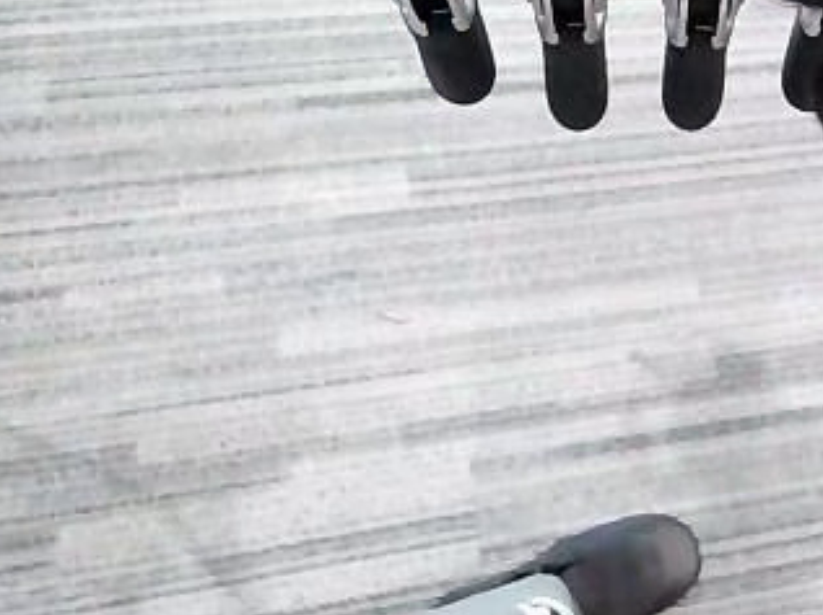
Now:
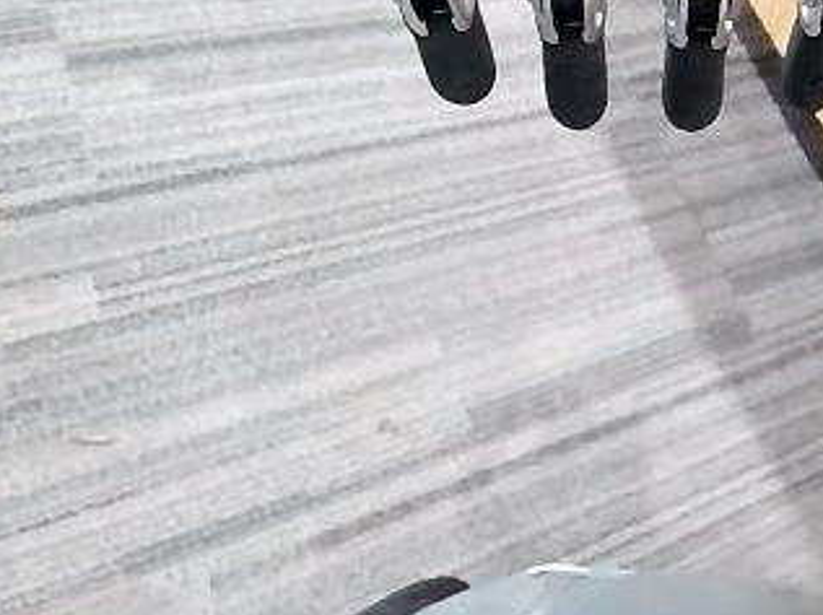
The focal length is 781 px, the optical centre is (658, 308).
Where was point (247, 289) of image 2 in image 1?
[534, 201]
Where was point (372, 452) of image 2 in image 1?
[621, 379]
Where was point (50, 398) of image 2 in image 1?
[362, 271]
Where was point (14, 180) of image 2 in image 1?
[356, 68]
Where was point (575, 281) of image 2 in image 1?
out of view
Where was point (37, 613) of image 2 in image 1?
[330, 459]
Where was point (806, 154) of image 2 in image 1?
out of view
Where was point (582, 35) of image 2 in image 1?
on the gripper
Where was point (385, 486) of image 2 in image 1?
[629, 413]
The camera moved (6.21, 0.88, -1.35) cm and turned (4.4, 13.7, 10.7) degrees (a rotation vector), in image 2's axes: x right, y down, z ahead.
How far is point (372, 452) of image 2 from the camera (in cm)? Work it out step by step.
Match in image 1: (621, 379)
Lens distortion: small
Without the rotation = (621, 379) rotated by (-4.4, -13.7, -10.7) degrees = (448, 468)
Parallax in x = 448 - 372 = 76 px
Pixels from centre = 448 - 658 = -210 px
Depth = (focal length × move right - pixels from centre × move ahead) / parallax = (781 × 6.21 - (-210) × (-1.35)) / 76 = (4850.01 - 283.5) / 76 = 4566.51 / 76 = 60.1 cm
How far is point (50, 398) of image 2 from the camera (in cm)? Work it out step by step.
Match in image 1: (362, 271)
Lens distortion: small
Without the rotation = (362, 271) rotated by (-4.4, -13.7, -10.7) degrees = (126, 412)
Parallax in x = 126 - 50 = 76 px
Pixels from centre = 126 - 658 = -532 px
Depth = (focal length × move right - pixels from centre × move ahead) / parallax = (781 × 6.21 - (-532) × (-1.35)) / 76 = (4850.01 - 718.2) / 76 = 4131.81 / 76 = 54.4 cm
